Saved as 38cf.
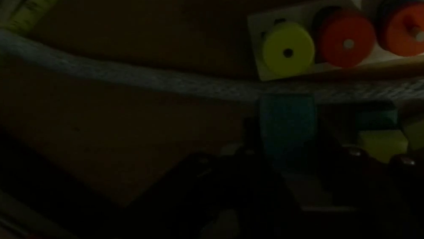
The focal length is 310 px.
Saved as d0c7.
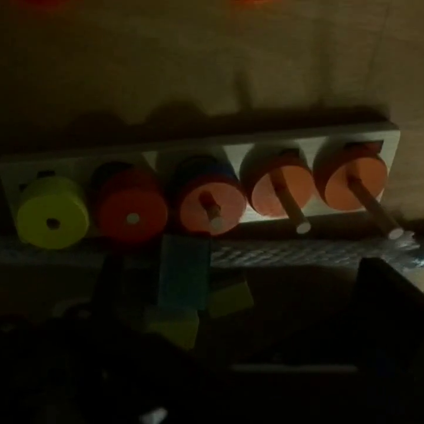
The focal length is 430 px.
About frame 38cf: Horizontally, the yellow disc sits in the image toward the right.
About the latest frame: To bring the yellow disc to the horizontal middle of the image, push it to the right.
